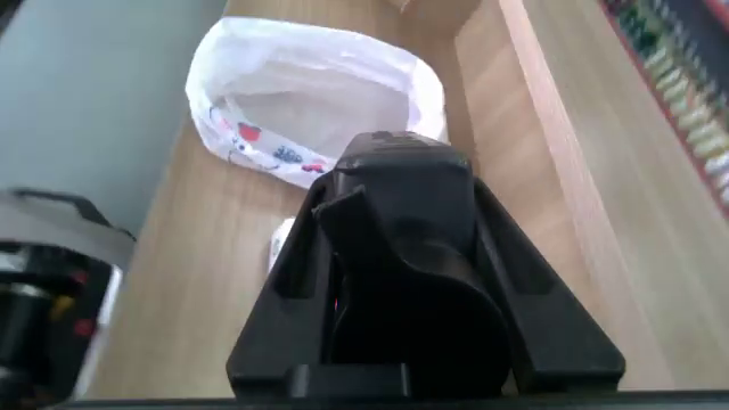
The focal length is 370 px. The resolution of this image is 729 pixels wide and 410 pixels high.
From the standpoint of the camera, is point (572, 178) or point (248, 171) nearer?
point (572, 178)

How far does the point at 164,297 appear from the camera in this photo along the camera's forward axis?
1.164 feet

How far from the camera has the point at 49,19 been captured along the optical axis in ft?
3.918

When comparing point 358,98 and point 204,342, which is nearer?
point 204,342

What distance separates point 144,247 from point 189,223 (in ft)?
0.162

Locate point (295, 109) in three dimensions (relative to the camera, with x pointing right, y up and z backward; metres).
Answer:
(-0.098, 0.137, -0.543)

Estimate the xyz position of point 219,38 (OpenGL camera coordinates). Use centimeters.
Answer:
(-16.7, 19.3, -43.1)

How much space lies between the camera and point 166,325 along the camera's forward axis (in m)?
0.345

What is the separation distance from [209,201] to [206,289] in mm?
102

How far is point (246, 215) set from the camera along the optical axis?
435 mm

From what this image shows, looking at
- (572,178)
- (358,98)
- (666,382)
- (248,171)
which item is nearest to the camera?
(666,382)

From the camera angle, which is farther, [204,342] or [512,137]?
[512,137]

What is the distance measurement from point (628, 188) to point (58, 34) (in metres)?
1.562

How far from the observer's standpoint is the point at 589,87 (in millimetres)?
371

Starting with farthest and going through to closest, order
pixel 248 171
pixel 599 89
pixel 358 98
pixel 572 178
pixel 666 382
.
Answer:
pixel 358 98 > pixel 248 171 > pixel 599 89 > pixel 572 178 > pixel 666 382

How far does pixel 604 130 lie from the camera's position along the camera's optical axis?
13.14 inches

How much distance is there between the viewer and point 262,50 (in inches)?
18.48

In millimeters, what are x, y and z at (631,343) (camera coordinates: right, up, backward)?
(168, -87, -229)

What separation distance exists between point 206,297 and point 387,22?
685 millimetres

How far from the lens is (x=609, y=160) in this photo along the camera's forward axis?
1.019 feet

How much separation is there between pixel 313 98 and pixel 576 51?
349mm

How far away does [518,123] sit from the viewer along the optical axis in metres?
0.619

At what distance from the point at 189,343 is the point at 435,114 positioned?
388 millimetres
